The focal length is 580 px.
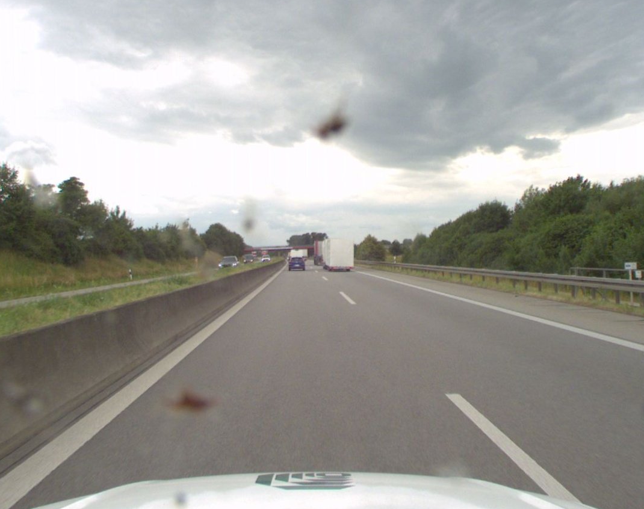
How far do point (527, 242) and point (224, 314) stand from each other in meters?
58.0

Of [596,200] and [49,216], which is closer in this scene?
[49,216]

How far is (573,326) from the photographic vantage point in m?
11.9

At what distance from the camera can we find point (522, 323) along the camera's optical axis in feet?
41.2

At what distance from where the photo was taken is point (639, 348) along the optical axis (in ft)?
30.2

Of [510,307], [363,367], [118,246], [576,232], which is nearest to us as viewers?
[363,367]

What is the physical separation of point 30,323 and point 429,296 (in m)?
15.3

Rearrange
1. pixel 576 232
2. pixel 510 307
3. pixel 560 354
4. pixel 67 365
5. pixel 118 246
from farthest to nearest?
pixel 118 246, pixel 576 232, pixel 510 307, pixel 560 354, pixel 67 365

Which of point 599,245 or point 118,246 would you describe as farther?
point 118,246

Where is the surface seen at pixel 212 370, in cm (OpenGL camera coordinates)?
(-147, -151, -766)

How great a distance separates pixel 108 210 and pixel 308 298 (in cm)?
5331

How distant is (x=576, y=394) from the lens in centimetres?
632

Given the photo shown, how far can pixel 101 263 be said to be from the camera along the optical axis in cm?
6131

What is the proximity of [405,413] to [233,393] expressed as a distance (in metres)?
1.96

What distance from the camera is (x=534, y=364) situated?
26.2 feet

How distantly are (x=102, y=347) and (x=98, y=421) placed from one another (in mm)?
2106

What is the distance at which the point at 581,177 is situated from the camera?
7835cm

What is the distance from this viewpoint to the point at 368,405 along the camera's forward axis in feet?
19.2

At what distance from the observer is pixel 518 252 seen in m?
71.7

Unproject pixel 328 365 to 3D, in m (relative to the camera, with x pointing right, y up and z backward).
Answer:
(0.07, -1.49, -7.98)

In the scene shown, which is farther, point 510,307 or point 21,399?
point 510,307

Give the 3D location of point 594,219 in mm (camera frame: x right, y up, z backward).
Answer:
(27038, 3470, -59665)

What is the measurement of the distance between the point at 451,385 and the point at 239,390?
7.92 feet
